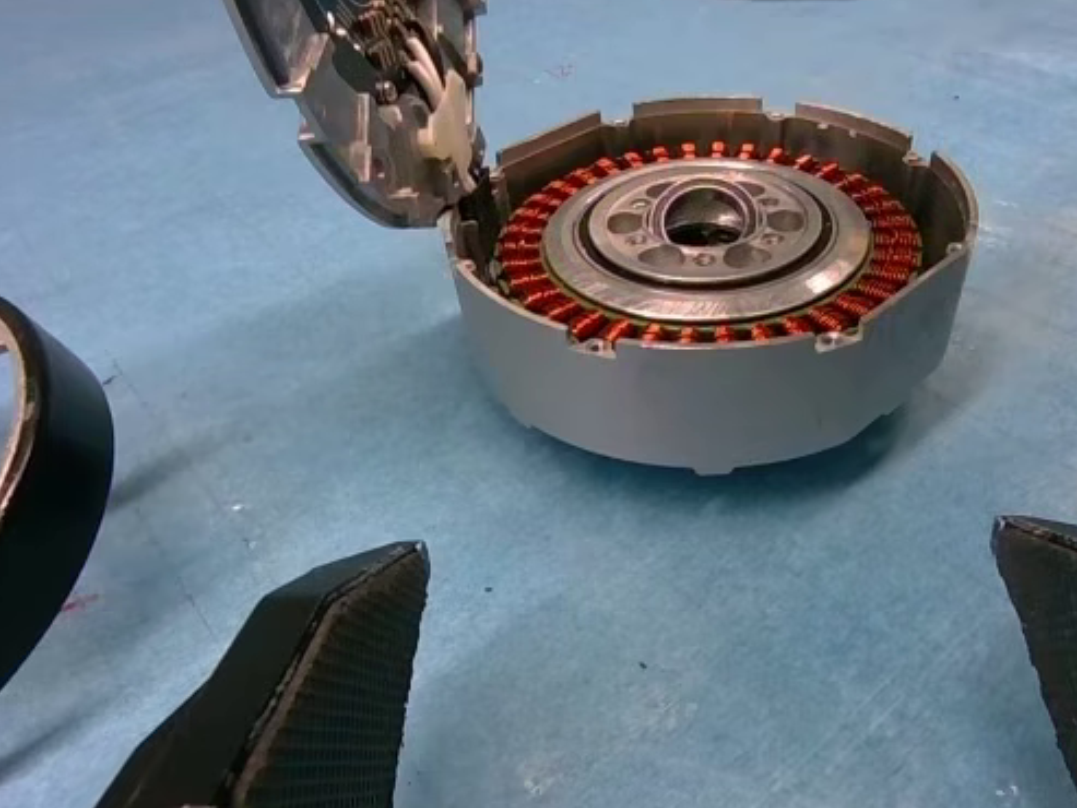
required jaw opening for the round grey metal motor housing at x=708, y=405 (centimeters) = 8.3
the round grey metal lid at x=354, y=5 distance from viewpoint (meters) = 0.133
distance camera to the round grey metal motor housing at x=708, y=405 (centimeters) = 13.1
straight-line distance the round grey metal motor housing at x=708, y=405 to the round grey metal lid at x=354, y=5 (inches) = 3.3
